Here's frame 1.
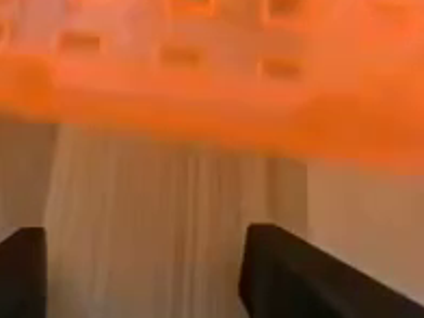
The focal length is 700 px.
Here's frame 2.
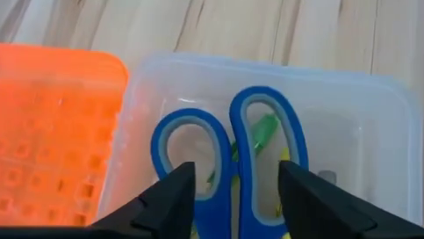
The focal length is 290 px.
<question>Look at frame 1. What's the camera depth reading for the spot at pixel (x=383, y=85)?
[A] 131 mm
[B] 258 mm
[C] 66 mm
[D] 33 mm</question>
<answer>A</answer>
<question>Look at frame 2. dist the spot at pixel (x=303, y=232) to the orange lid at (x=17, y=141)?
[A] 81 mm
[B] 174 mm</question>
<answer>B</answer>
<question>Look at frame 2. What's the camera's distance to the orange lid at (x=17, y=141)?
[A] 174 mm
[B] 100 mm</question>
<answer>A</answer>
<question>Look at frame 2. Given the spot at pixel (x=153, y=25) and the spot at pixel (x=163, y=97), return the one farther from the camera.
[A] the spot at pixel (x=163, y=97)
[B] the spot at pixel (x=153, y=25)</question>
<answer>B</answer>
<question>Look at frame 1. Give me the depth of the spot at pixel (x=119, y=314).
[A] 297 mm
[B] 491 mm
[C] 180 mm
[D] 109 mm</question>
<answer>D</answer>
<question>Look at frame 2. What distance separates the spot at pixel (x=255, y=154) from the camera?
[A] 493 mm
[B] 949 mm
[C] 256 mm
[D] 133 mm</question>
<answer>D</answer>
